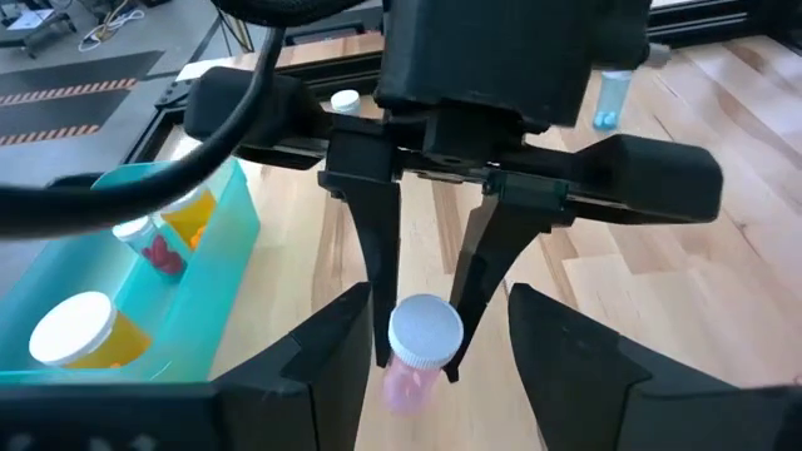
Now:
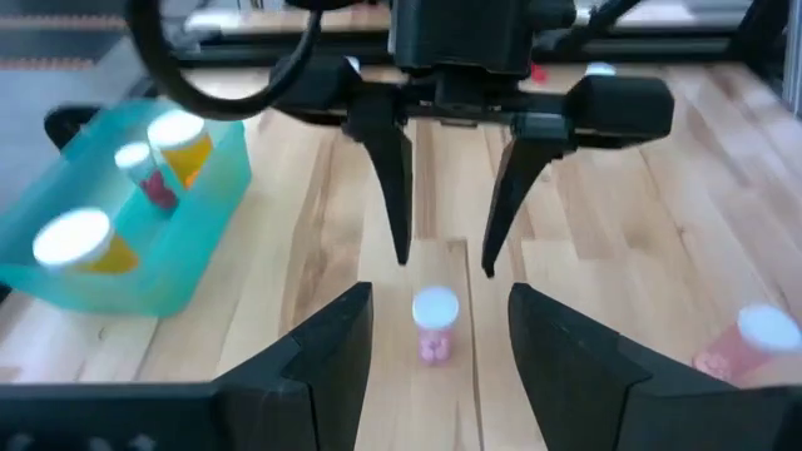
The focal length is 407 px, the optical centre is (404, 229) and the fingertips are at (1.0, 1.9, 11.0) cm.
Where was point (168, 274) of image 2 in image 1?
[180, 353]
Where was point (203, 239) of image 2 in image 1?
[216, 304]
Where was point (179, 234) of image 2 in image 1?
[190, 300]
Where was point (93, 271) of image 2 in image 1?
[97, 362]
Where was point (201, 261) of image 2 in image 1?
[216, 331]
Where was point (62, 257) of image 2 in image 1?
[61, 353]
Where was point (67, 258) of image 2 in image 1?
[67, 353]
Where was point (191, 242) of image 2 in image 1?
[203, 308]
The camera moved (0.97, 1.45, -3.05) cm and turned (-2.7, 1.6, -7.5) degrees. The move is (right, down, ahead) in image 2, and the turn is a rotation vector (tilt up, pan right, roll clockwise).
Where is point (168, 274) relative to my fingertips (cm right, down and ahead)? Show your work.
Match in image 1: (180, 353)
Lens distortion: small
Without the rotation = (180, 353) rotated by (2.7, -1.6, 7.5) degrees = (154, 303)
Disparity in y = 303 - 274 = 29 px
Pixels from centre = 303 - 229 = 74 px
Depth = (focal length · move down - pixels from centre · move ahead) / disparity = (407 · 1.45 - 74 · (-3.05)) / 29 = (590.15 - (-225.7)) / 29 = 815.85 / 29 = 28.1 cm
Right of the camera ≈ -16.5 cm
Down from the camera ≈ 3.2 cm
Offset = (right, down, depth) - fingertips = (-16.5, 3.2, 28.1) - (1.0, 1.9, 11.0) = (-17.5, 1.3, 17.1) cm
Would closing now pinch that exact spot? no
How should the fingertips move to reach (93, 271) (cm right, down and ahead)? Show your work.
Match in image 1: (97, 362)
Lens distortion: small
Without the rotation = (97, 362) rotated by (2.7, -1.6, 7.5) degrees = (69, 302)
Disparity in y = 302 - 271 = 31 px
Pixels from centre = 302 - 229 = 73 px
Depth = (focal length · move down - pixels from centre · move ahead) / disparity = (407 · 1.45 - 73 · (-3.05)) / 31 = (590.15 - (-222.65)) / 31 = 812.8 / 31 = 26.2 cm
Right of the camera ≈ -20.3 cm
Down from the camera ≈ 2.7 cm
Offset = (right, down, depth) - fingertips = (-20.3, 2.7, 26.2) - (1.0, 1.9, 11.0) = (-21.3, 0.8, 15.2) cm
Would closing now pinch that exact spot? no
